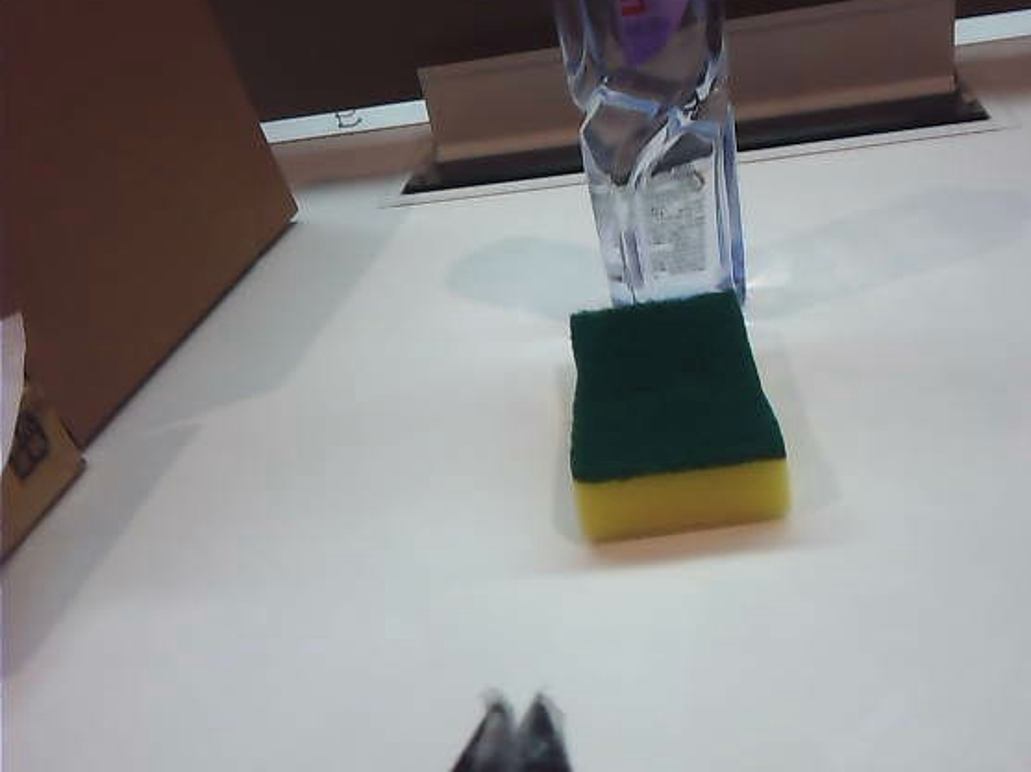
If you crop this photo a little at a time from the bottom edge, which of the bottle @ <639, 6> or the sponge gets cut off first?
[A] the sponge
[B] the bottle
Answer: [A] the sponge
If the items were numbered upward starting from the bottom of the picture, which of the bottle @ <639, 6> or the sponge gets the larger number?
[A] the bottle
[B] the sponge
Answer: [A] the bottle
